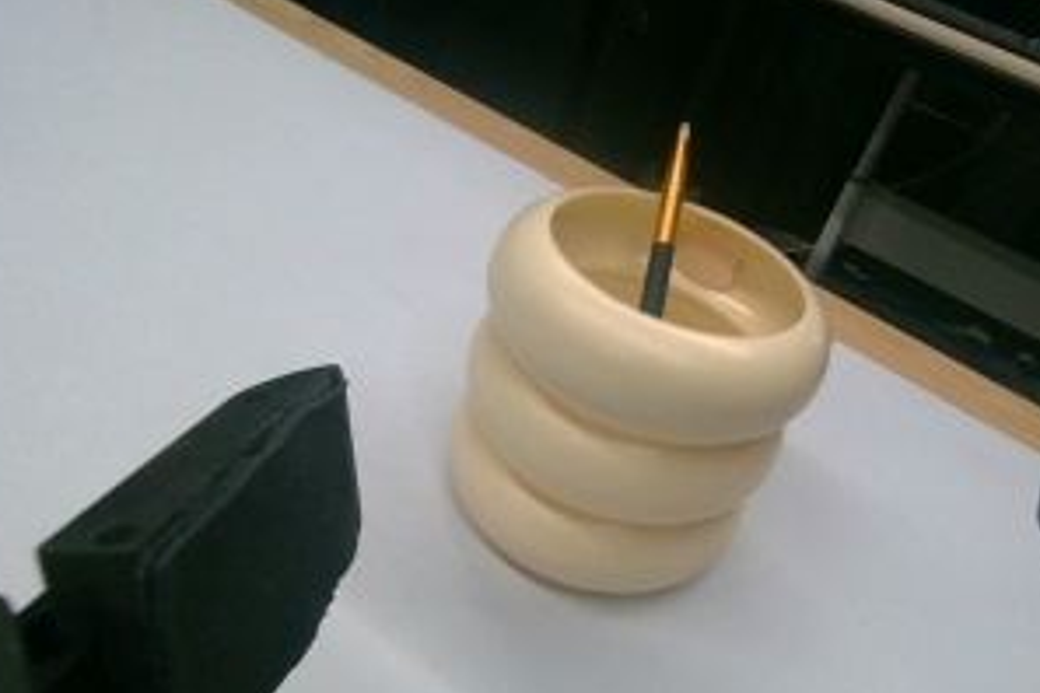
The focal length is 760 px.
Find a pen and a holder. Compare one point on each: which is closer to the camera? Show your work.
Pen: at (663, 225), depth ≈ 24.3 cm
Holder: at (639, 407), depth ≈ 19.3 cm
Depths: 19.3 < 24.3
Answer: holder
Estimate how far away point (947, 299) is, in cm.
201.9
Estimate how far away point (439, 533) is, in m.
0.241
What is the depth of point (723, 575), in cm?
26.4
